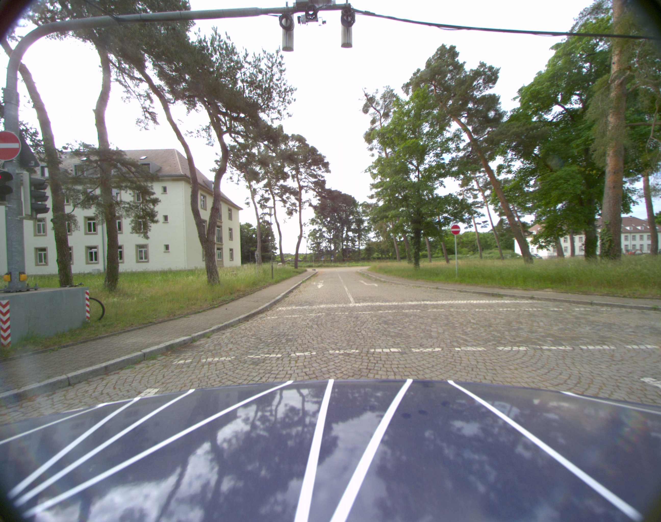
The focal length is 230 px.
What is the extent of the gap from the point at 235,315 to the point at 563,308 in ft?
35.7

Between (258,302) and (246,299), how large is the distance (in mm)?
1130

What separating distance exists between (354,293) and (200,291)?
277 inches

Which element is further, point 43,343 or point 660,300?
point 660,300

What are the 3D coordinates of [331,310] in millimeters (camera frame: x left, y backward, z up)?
(-5, -8101, -1645)

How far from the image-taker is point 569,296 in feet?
28.6

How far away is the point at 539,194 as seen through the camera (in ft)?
58.1

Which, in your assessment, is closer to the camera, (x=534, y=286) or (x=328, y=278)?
(x=534, y=286)

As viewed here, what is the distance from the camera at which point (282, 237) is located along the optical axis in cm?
4009

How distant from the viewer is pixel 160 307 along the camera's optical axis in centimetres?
827

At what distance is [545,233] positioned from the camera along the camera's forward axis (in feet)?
60.9

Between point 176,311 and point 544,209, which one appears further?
point 544,209

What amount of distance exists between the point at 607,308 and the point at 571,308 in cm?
78

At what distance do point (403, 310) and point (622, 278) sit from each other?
8.37m

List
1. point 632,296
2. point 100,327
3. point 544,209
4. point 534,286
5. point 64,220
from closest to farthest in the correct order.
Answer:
point 100,327 → point 64,220 → point 632,296 → point 534,286 → point 544,209

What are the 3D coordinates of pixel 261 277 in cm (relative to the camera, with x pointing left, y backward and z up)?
(454, -1496, -93)

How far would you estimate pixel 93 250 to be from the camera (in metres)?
27.8

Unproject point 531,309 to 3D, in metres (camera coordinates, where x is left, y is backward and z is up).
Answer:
(-6.53, -7.60, -1.50)

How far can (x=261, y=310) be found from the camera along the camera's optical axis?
8276mm

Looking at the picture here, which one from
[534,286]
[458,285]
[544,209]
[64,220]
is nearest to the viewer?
[64,220]

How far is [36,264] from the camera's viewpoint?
27.6 meters

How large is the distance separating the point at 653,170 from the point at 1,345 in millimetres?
18214

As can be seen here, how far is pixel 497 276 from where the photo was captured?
1125cm
